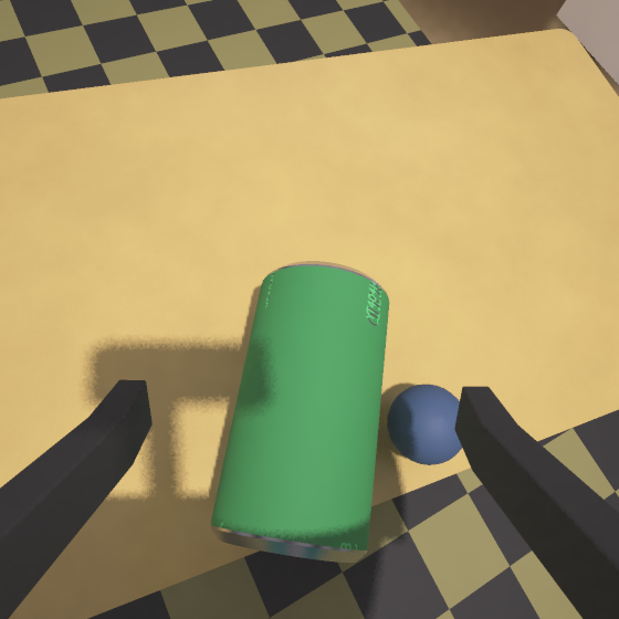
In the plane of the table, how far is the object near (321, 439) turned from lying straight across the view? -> 81°.
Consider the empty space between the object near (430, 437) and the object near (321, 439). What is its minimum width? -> 0.01 m.
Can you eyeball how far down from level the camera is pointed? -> 66°.
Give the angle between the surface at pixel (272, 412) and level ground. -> 31°.
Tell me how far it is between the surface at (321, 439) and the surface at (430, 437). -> 0.06 m.
